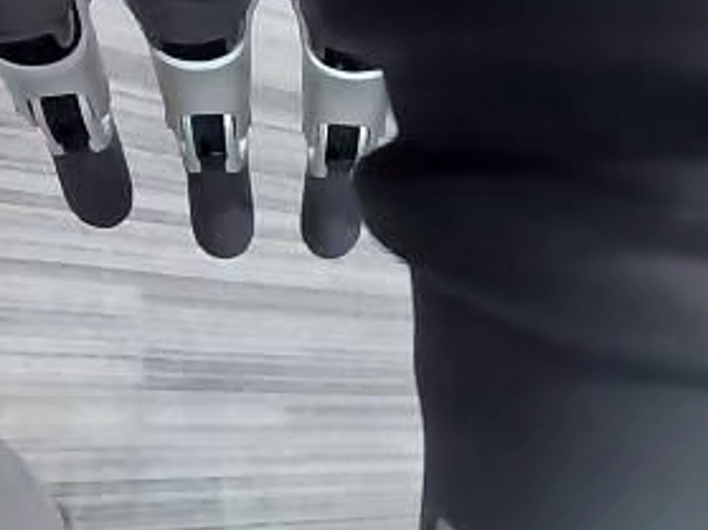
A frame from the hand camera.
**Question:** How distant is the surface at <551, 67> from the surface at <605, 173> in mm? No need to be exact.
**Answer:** A string stretched from the surface at <605, 173> to the surface at <551, 67> would measure 8 mm.

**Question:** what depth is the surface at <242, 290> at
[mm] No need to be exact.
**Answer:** The distance between the lens and the surface at <242, 290> is 631 mm.

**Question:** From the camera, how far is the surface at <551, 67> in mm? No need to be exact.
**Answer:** The depth of the surface at <551, 67> is 52 mm.

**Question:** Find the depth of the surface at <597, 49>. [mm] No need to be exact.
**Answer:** From the lens, the surface at <597, 49> is about 50 mm away.

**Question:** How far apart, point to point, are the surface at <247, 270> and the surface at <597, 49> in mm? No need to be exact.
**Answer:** The surface at <247, 270> and the surface at <597, 49> are 597 mm apart.

